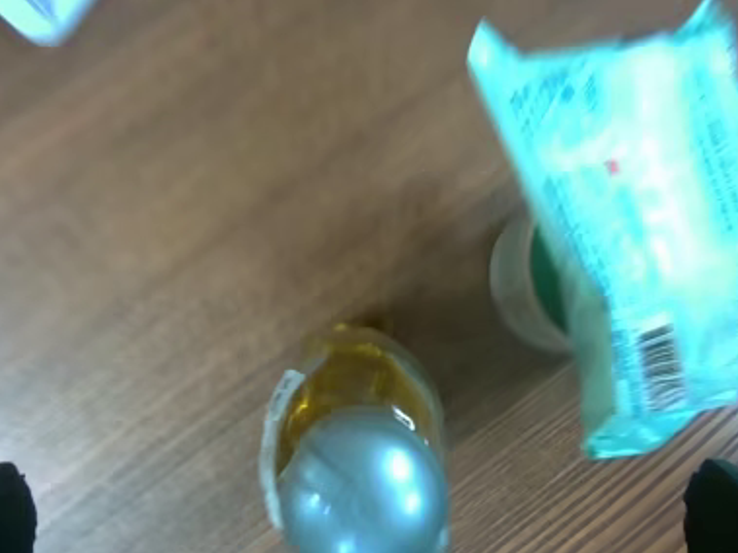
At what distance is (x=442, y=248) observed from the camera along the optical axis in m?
0.284

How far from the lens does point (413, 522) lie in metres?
0.115

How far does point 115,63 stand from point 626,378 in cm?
24.9

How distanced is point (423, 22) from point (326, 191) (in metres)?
0.092

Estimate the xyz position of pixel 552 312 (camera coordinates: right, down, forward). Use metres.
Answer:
(0.063, 0.012, 0.220)

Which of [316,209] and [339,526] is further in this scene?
[316,209]

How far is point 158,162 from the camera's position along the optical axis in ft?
0.921

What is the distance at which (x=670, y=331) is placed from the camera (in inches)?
6.85

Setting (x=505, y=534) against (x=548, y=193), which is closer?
(x=548, y=193)

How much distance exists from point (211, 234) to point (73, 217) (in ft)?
0.201

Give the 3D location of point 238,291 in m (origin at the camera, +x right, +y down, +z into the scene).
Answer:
(-0.057, 0.006, 0.278)

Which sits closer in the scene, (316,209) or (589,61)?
(589,61)

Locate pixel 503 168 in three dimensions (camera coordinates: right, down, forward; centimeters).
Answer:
(6.1, -4.9, 28.9)

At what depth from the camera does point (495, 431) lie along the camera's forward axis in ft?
0.915

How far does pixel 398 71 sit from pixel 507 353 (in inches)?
5.41

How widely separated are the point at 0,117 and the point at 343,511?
25.7cm

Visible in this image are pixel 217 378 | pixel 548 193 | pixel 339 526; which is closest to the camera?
pixel 339 526

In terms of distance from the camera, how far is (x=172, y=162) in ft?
0.922

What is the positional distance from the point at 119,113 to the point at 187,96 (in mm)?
31

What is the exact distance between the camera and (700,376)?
0.577ft

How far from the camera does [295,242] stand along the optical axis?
0.921 feet

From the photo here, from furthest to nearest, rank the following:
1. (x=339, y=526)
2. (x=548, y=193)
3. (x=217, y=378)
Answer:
(x=217, y=378), (x=548, y=193), (x=339, y=526)

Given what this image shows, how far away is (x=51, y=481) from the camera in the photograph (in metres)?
0.267
